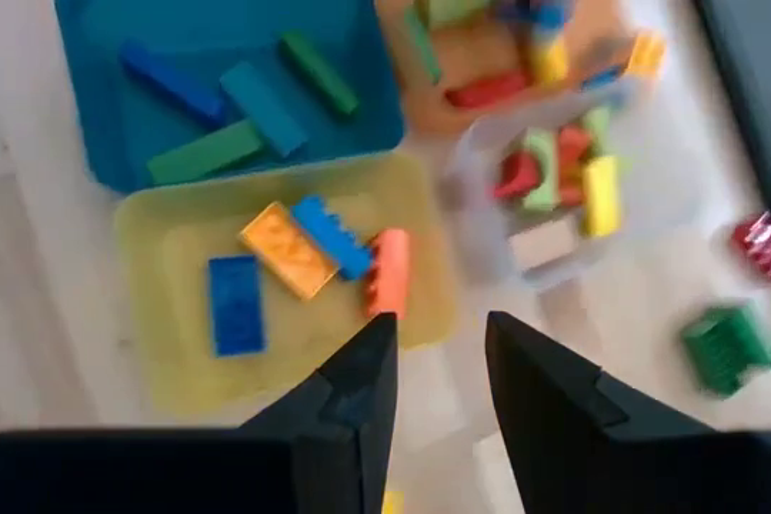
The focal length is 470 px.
**Question:** how far to strafe and how far to raise or lower to aim at the green block
Use centimeters. Use signs: + is right and down.
**Answer:** (27.5, 16.4)

**Question:** what sideways move puts the gripper in line with the orange tray near (597, 34) in centimeters? Count right as positive.
**Answer:** 15.5

**Question:** Robot: what's my move to the teal tray near (90, 129) in my own frame, on all axes in centimeters? Use signs: + is right and down and forward.
**Answer:** (-20.4, -3.1, 19.5)

**Question:** Fingers closer to the yellow tray near (147, 234) or the orange bar?
**Answer:** orange bar

**Question:** Find how much the orange tray near (597, 34) is above or below the end effector axis, per the wrist camera. Use centimeters. Use signs: + is down.
**Answer:** -9.8

**Question:** How far in front of the tool tip does the green block sit along the tool axis, ignoring sideways offset in centimeters?
**Answer:** 26.4

**Question:** How far forward is the orange tray near (597, 34), measured from the fingertips along where the gripper points in centimeters?
**Answer:** 35.2

